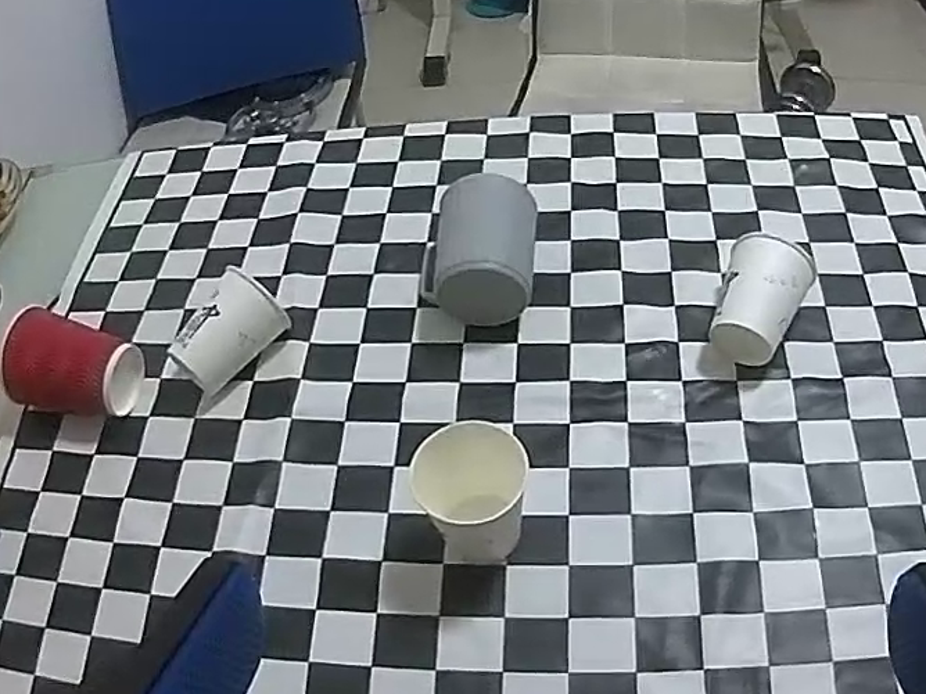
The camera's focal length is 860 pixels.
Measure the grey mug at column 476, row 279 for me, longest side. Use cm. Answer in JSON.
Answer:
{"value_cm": 12.9}
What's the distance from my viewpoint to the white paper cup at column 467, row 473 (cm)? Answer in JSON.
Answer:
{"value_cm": 53.7}
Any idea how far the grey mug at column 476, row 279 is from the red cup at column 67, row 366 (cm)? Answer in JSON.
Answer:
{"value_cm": 34.9}
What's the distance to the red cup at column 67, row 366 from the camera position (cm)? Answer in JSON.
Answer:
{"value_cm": 61.0}
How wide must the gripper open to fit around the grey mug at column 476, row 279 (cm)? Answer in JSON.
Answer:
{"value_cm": 8.4}
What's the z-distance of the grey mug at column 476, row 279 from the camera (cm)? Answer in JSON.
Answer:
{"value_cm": 66.8}
